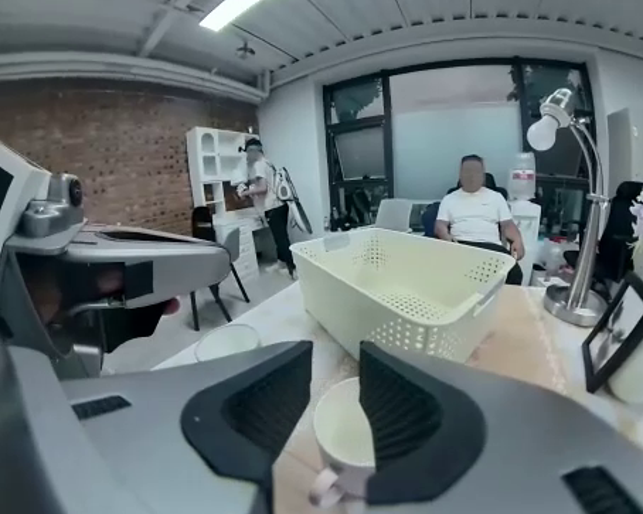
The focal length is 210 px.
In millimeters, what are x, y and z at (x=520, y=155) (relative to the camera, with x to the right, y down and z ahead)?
(1814, -912, 1354)

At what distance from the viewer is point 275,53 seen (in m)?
2.088

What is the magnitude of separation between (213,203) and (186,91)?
1.537m

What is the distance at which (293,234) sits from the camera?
10.906 feet

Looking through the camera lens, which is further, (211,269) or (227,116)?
(227,116)

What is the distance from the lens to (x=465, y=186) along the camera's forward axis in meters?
1.407

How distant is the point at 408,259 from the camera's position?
47.0cm

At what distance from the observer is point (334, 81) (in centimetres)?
249.3

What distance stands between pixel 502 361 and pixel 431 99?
9.596 feet

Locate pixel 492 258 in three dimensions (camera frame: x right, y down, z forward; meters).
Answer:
(0.287, 0.007, 0.299)

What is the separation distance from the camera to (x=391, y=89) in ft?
7.284

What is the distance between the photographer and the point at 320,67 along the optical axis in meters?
2.210

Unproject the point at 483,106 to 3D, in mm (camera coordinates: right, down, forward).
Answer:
(1851, -1717, 1716)

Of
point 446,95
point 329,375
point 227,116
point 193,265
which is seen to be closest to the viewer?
point 193,265

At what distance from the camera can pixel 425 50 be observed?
5.194ft

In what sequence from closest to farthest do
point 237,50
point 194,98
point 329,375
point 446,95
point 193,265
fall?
point 193,265 < point 329,375 < point 237,50 < point 446,95 < point 194,98

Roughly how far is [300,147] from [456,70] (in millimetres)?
2310

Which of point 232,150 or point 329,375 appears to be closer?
point 329,375

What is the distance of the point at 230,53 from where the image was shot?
6.362ft

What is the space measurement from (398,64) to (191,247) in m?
3.167

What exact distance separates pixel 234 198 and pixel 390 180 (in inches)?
86.23

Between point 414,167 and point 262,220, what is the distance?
6.836 feet

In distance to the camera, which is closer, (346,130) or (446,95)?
(446,95)
